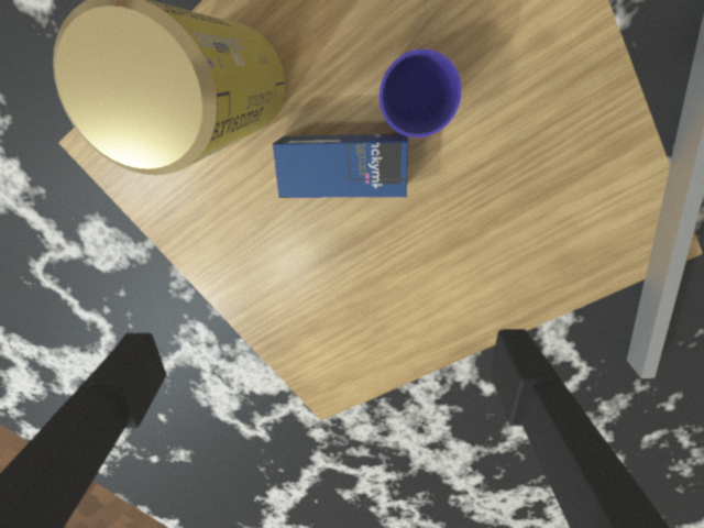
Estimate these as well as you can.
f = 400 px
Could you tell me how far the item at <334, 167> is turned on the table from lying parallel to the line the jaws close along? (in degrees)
1°.
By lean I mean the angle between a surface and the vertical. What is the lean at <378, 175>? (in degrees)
90°.
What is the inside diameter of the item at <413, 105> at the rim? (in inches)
1.6 in.
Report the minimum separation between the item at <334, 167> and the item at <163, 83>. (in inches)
0.5 in.
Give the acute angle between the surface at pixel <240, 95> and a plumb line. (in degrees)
0°.
